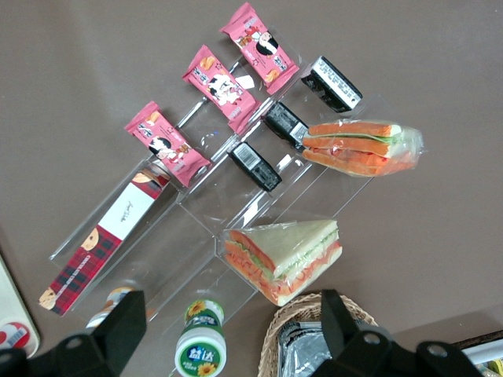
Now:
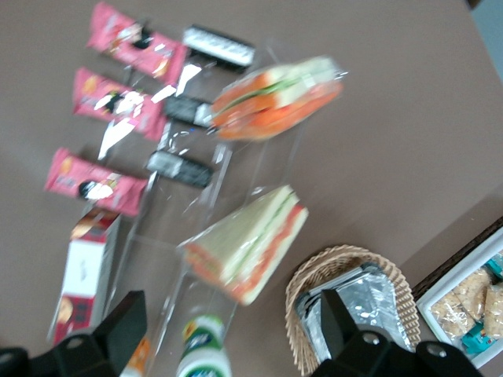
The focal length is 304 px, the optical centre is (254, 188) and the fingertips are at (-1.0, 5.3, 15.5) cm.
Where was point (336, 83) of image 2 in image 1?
[417, 157]
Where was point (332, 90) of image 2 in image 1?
[413, 161]
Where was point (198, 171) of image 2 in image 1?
[269, 175]
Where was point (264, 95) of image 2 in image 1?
[377, 142]
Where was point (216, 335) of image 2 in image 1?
[220, 324]
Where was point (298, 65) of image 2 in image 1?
[405, 130]
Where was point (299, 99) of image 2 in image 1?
[395, 157]
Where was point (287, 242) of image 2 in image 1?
[322, 268]
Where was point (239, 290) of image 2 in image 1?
[277, 291]
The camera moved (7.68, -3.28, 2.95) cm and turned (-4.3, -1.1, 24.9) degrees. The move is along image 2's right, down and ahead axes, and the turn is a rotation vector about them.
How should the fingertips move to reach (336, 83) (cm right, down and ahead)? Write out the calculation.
Match in image 1: (417, 157)
Lens distortion: small
Corrected for the turn = (417, 157) rotated by (4.3, 1.1, -24.9) degrees = (394, 65)
Parallax in x = 394 - 336 = 58 px
Pixels from centre = 394 - 254 = 140 px
Depth = (focal length × move right - pixels from centre × move ahead) / parallax = (304 × 7.68 - 140 × 2.95) / 58 = (2334.72 - 413) / 58 = 1921.72 / 58 = 33.1 cm
Right of the camera ≈ 9.0 cm
Down from the camera ≈ -11.6 cm
Offset = (right, down, depth) - fingertips = (9.0, -11.6, 33.1) - (-1.0, 5.3, 15.5) = (10.0, -16.9, 17.6) cm
Between the fingers? no
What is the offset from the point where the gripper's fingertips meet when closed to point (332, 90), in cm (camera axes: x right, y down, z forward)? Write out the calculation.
Match in image 1: (413, 161)
Lens distortion: small
Corrected for the turn = (413, 161) rotated by (4.3, 1.1, -24.9) degrees = (391, 70)
Parallax in x = 391 - 332 = 59 px
Pixels from centre = 391 - 254 = 137 px
Depth = (focal length × move right - pixels from centre × move ahead) / parallax = (304 × 7.68 - 137 × 2.95) / 59 = (2334.72 - 404.15) / 59 = 1930.57 / 59 = 32.7 cm
Right of the camera ≈ 8.4 cm
Down from the camera ≈ -10.7 cm
Offset = (right, down, depth) - fingertips = (8.4, -10.7, 32.7) - (-1.0, 5.3, 15.5) = (9.4, -16.0, 17.2) cm
Between the fingers? no
